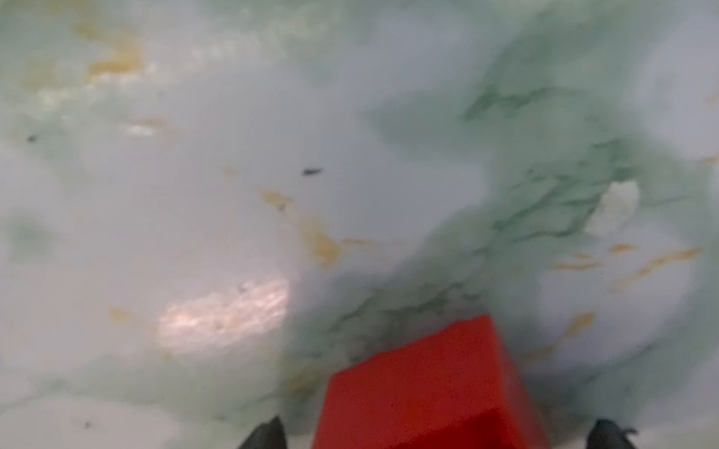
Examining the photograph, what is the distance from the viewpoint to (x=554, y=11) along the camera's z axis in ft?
0.222

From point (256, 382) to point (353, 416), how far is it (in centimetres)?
2.5

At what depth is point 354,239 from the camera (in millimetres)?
88

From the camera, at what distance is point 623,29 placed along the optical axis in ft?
0.221

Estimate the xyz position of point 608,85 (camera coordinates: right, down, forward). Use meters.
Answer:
(0.039, -0.020, 0.071)

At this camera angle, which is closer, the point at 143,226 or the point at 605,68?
the point at 605,68

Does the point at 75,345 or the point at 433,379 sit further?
the point at 75,345

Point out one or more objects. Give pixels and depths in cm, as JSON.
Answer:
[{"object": "red brick", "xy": [419, 397], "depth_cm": 8.2}]

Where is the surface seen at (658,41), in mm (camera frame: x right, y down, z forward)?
(45, -26, 67)

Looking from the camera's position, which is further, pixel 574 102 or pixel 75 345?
pixel 75 345

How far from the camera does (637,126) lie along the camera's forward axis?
7.3 cm

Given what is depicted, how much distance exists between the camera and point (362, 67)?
0.247 ft

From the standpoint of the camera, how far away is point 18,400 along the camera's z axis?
113mm

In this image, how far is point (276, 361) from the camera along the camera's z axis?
10.1 centimetres

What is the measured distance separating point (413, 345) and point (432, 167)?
0.105 ft

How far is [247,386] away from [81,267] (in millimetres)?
36

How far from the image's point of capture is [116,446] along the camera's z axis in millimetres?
116

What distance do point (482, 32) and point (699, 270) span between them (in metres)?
0.055
